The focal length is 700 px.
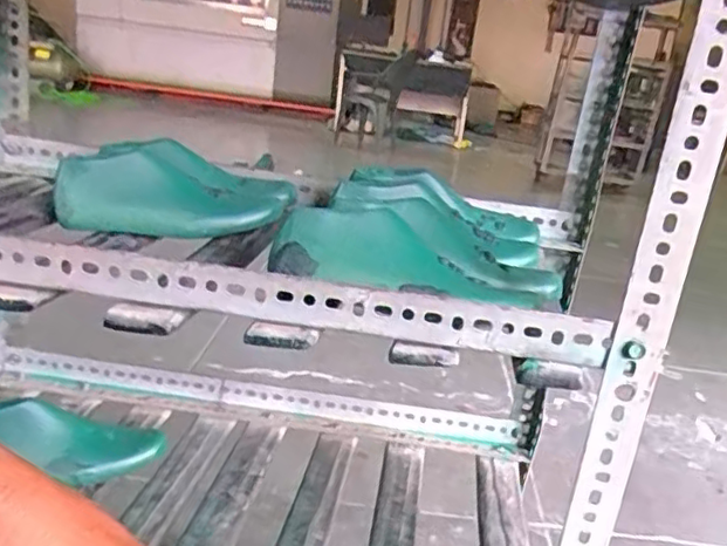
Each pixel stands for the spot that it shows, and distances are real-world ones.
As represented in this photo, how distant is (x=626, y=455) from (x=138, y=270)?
404 mm

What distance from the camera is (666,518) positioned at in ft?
4.992

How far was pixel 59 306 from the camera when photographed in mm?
1714

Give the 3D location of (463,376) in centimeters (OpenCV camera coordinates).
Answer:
(30.0, 31.2, 209.1)

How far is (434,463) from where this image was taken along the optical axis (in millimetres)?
1649

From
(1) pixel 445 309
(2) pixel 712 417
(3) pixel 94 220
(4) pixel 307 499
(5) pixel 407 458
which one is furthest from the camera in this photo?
(2) pixel 712 417

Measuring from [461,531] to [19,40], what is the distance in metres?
1.150

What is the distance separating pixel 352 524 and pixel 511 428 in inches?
22.46

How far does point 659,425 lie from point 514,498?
4.056 feet

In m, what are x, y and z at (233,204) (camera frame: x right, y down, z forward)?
(-0.141, -0.075, 0.772)

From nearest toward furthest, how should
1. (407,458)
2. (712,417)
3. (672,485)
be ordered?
(407,458) → (672,485) → (712,417)

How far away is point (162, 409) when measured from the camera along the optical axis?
992 mm

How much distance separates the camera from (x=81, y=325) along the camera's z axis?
173.7 cm

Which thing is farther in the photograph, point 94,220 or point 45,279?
point 94,220

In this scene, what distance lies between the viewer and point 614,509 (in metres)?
0.554

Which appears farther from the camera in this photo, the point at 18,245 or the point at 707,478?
the point at 707,478

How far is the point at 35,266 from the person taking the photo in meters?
0.559

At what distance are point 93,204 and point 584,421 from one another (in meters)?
1.573

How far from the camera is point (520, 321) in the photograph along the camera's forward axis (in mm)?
521

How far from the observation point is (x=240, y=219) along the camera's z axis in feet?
2.462

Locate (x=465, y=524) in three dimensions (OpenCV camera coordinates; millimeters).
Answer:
(210, 518, 1431)

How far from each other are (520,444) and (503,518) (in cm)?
16.1
